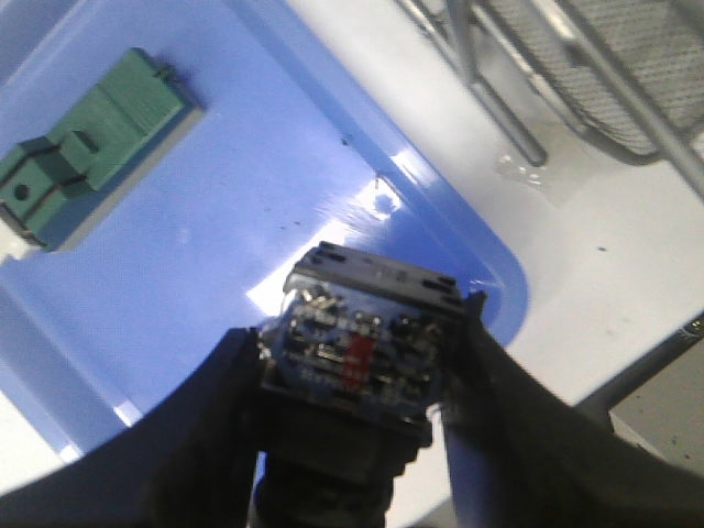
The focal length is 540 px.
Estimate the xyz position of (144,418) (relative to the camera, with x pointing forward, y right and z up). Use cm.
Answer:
(8.2, -3.1, -2.7)

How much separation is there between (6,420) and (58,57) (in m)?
0.23

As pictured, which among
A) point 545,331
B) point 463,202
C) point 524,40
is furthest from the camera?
point 545,331

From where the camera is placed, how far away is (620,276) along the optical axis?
28.9cm

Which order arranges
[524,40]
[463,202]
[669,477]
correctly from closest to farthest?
[669,477], [524,40], [463,202]

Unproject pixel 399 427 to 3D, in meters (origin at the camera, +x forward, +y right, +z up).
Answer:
(0.107, 0.009, -0.037)

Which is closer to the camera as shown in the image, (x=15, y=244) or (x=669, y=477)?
(x=669, y=477)

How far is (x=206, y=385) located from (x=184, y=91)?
9.25 inches

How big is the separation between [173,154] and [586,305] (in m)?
0.25

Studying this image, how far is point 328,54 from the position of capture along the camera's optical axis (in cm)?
27.0

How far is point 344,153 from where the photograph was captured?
0.984 feet

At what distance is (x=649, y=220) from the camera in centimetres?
28.6

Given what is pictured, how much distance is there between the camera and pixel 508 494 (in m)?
0.08

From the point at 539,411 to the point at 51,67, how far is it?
1.107 feet

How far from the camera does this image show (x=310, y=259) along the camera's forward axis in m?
0.12

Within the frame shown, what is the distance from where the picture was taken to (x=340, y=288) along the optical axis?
0.11 meters

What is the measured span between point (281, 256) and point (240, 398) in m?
0.21

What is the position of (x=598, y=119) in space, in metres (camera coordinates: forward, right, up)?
(0.229, 0.104, 0.051)

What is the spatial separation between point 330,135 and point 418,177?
0.198ft

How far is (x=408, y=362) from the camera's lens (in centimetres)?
10.9

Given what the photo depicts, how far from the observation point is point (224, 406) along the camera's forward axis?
89 millimetres

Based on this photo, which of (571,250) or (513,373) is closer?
(513,373)

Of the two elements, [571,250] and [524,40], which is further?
[571,250]
